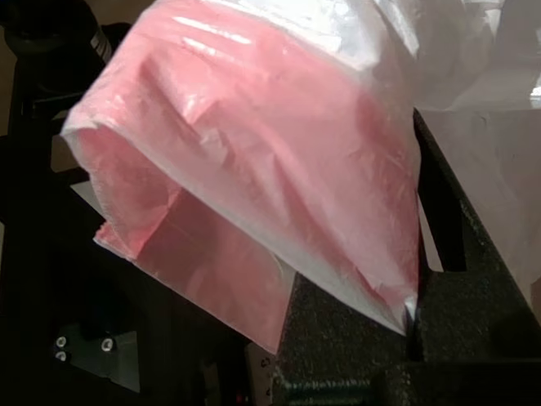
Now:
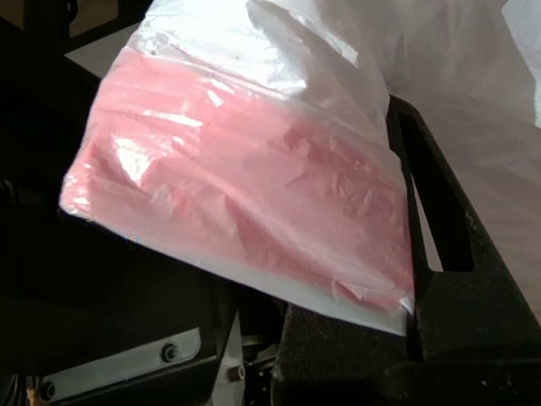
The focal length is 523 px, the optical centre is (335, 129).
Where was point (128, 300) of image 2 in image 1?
out of view
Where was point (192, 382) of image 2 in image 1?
out of view
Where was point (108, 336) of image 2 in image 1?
out of view
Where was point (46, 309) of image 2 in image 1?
out of view
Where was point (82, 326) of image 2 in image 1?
out of view
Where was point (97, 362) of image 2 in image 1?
out of view
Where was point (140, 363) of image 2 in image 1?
out of view
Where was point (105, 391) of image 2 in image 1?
out of view
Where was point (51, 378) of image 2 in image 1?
out of view
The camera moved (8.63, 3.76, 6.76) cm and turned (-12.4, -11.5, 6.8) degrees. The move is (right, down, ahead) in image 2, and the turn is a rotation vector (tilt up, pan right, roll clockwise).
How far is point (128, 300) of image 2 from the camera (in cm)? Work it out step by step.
In image 1: out of view, so can't triangulate
Depth by eye ≈ 30.6 cm
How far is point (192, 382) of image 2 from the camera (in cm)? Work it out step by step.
In image 1: out of view, so can't triangulate
Depth by eye ≈ 36.8 cm
